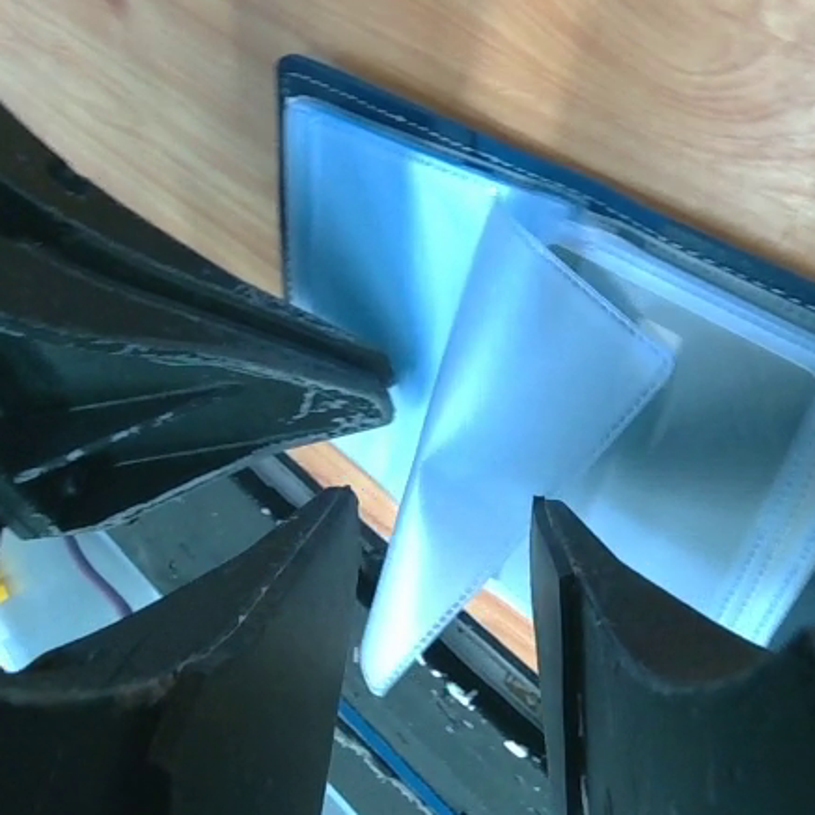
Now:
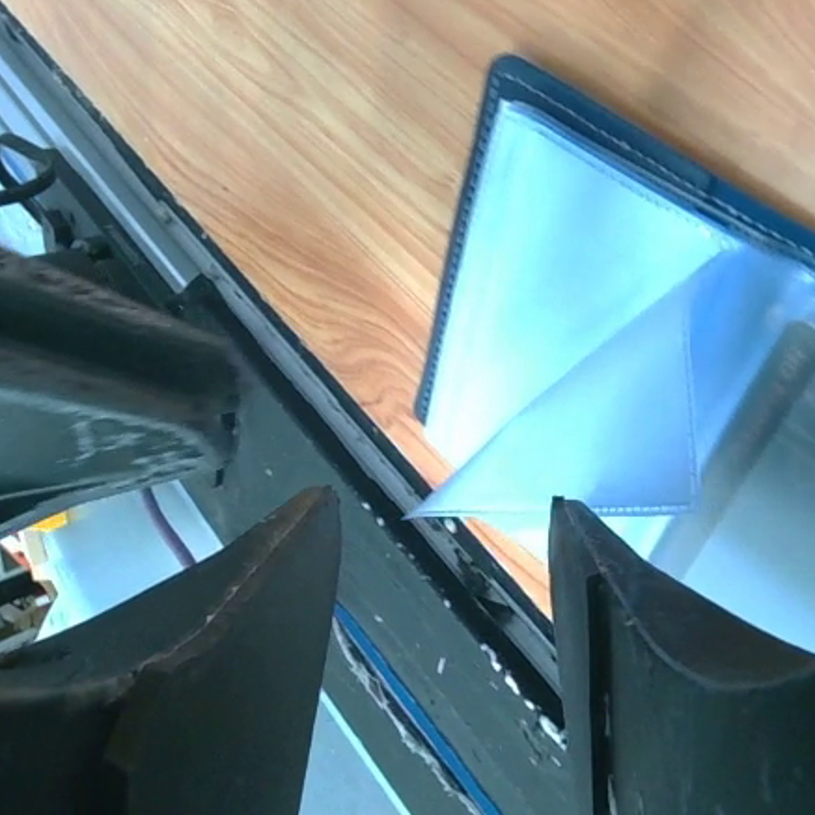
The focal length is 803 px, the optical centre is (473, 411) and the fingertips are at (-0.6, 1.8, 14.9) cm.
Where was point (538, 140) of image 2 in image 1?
[324, 128]
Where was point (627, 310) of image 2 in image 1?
[455, 273]
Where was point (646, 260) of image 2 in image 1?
[446, 221]
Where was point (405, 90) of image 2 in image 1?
[227, 103]
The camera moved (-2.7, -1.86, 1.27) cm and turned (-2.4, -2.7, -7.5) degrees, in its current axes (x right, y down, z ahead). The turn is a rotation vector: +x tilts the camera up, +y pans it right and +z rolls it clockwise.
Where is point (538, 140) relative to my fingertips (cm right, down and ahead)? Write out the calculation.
In image 1: (324, 128)
Lens distortion: small
Without the rotation = (324, 128) rotated by (2.4, 2.7, 7.5) degrees = (401, 77)
Shift in x = 401 − 538 = -137 px
Pixels from centre = 401 − 473 = -72 px
Depth = (focal length × move right − pixels from centre × move ahead) / shift = (803 × (-2.7) − (-72) × 1.27) / (-137) = (-2168.1 − (-91.44)) / (-137) = -2076.66 / (-137) = 15.2 cm
Right of the camera = (x − centre x) × depth / focal length = (538 − 473) × 15.2 / 803 = 1.2 cm
Down from the camera = (y − centre y) × depth / focal length = (140 − 411) × 15.2 / 803 = -5.1 cm
Offset = (right, down, depth) − fingertips = (1.2, -5.1, 15.2) − (-0.6, 1.8, 14.9) = (1.8, -6.9, 0.3) cm
Would closing now pinch that exact spot? no
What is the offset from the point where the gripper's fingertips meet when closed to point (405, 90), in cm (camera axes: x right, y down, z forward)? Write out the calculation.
In image 1: (227, 103)
Lens distortion: small
Without the rotation = (227, 103) rotated by (2.4, 2.7, 7.5) degrees = (308, 40)
Shift in x = 308 − 405 = -97 px
Pixels from centre = 308 − 473 = -165 px
Depth = (focal length × move right − pixels from centre × move ahead) / shift = (803 × (-2.7) − (-165) × 1.27) / (-97) = (-2168.1 − (-209.55)) / (-97) = -1958.55 / (-97) = 20.2 cm
Right of the camera = (x − centre x) × depth / focal length = (405 − 473) × 20.2 / 803 = -1.7 cm
Down from the camera = (y − centre y) × depth / focal length = (90 − 411) × 20.2 / 803 = -8.1 cm
Offset = (right, down, depth) − fingertips = (-1.7, -8.1, 20.2) − (-0.6, 1.8, 14.9) = (-1.1, -9.9, 5.3) cm
Would closing now pinch that exact spot? no
